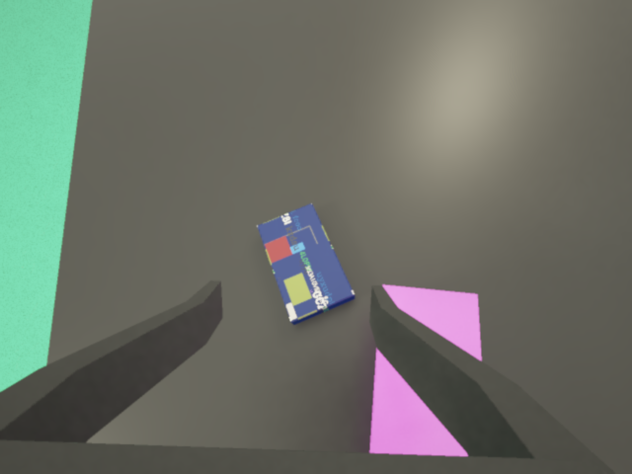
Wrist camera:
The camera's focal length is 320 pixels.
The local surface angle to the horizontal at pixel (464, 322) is 0 degrees.
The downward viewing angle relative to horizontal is 63 degrees.
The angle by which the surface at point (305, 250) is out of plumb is 90 degrees.
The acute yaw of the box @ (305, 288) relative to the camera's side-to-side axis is 68 degrees.
